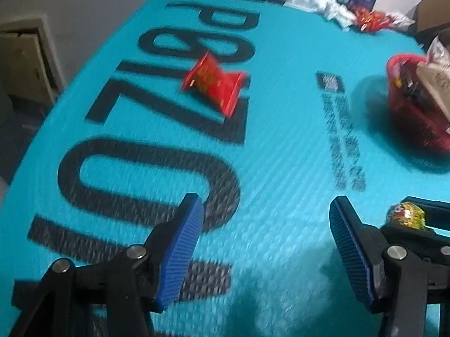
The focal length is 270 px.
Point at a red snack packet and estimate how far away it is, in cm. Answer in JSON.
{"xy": [215, 82], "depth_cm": 27.5}
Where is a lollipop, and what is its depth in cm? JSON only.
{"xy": [406, 215], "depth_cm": 14.6}
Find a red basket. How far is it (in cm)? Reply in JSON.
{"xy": [431, 137], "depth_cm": 26.8}
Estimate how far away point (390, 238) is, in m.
0.142
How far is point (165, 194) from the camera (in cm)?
21.1
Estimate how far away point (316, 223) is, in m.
0.219
